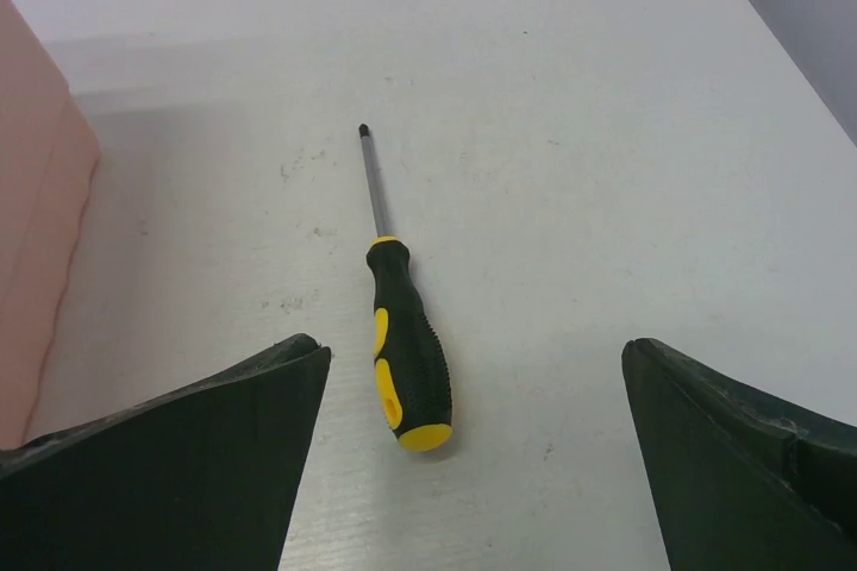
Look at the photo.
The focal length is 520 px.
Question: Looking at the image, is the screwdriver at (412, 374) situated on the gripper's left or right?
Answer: left

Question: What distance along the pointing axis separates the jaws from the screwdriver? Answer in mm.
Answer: 21

